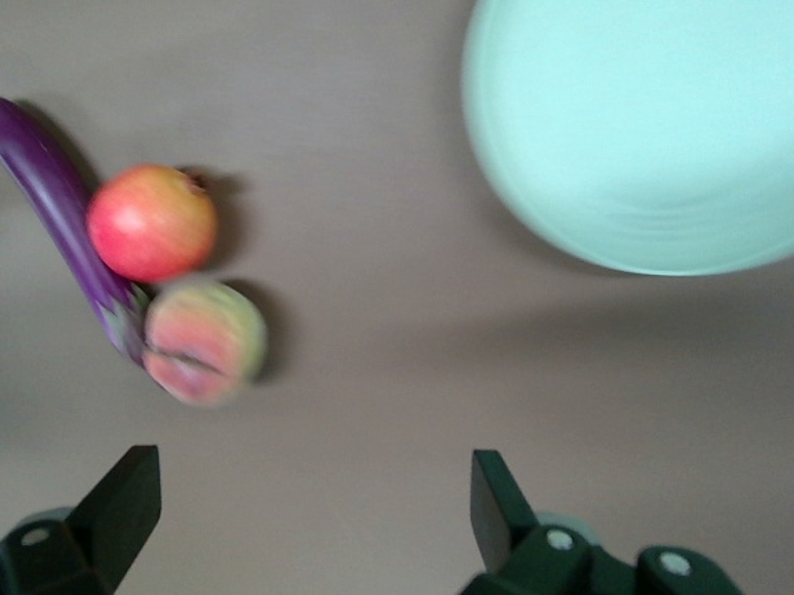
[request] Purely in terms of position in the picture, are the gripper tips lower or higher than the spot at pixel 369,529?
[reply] Higher.
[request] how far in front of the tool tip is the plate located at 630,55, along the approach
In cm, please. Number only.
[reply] 15.7
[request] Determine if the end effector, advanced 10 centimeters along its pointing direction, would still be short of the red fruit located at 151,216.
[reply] Yes.
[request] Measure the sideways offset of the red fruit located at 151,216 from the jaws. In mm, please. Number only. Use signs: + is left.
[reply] +116
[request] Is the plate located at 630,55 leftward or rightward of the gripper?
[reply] right
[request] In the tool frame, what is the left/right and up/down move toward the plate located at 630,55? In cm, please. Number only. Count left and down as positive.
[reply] -16.9, -16.3
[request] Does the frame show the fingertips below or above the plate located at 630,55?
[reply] Below.
